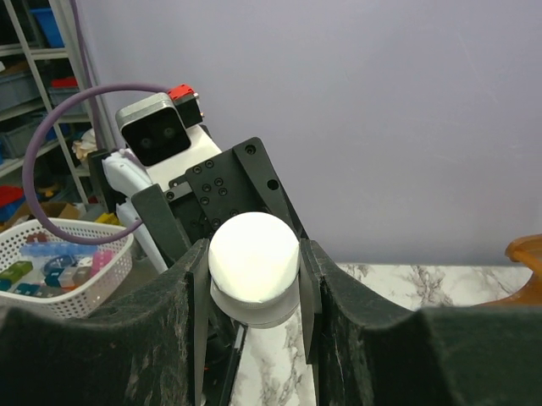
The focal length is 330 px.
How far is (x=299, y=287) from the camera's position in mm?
130

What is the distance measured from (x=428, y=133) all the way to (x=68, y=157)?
234.7 cm

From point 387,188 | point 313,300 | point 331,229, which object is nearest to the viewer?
point 313,300

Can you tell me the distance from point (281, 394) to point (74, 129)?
2.51 meters

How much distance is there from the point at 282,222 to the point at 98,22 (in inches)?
25.25

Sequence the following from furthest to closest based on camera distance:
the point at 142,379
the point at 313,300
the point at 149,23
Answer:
the point at 149,23, the point at 313,300, the point at 142,379

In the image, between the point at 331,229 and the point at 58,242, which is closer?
the point at 331,229

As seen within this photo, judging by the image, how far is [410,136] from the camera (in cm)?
62.7

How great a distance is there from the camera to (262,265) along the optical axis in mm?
134

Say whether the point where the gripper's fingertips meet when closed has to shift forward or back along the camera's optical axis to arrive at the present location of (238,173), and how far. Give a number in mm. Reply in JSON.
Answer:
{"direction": "forward", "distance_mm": 98}

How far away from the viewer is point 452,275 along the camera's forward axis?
685mm

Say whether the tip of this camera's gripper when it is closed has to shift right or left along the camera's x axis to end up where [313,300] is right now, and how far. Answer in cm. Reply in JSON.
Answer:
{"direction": "right", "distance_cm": 1.8}

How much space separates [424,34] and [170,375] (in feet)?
2.06

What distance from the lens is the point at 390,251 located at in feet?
2.49

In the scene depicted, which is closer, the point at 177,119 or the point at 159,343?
the point at 159,343

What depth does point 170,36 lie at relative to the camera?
589 millimetres

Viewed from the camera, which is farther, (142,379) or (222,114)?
(222,114)

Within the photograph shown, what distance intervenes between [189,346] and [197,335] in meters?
0.01

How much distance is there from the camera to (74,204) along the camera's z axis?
7.924ft

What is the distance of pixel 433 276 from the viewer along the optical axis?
27.05 inches

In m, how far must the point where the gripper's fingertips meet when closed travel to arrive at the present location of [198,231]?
0.11

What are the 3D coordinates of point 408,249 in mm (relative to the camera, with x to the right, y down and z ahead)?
(308, 103, 752)

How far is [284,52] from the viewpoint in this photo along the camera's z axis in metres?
0.58

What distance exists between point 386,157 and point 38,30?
89.57 inches

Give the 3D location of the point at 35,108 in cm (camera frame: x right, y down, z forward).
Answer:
(-149.7, -60.5, 207.6)

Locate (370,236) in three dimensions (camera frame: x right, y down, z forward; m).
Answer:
(0.219, 0.071, 0.747)

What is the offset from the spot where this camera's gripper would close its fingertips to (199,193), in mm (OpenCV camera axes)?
(-46, -26, 94)
